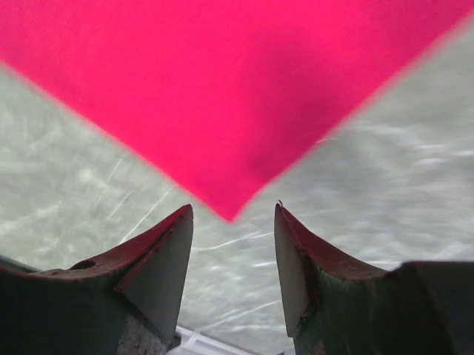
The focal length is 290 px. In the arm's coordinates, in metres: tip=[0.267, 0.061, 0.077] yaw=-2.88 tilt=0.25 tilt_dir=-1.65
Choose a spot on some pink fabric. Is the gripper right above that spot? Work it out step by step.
Pink fabric: pixel (221, 90)
Spot straight below the gripper: (227, 141)
Offset right in the image ≈ -0.003 m
Offset up in the image ≈ 0.037 m
Image right, in the arm's axes = (cos(yaw), sin(yaw)) = (cos(-2.88), sin(-2.88)) = (-0.966, -0.259)
Image up, in the arm's axes = (-sin(yaw), cos(yaw)) = (0.259, -0.966)
Move = offset right × image right + offset up × image up = -0.003 × (-0.966, -0.259) + 0.037 × (0.259, -0.966) = (0.012, -0.035) m
Goal = tip + move = (0.267, 0.061) + (0.012, -0.035) = (0.279, 0.026) m
Distance to move = √(0.012² + (-0.035)²) = 0.037 m
Lined up (within 0.02 m)? 0.037 ≥ 0.02, so no
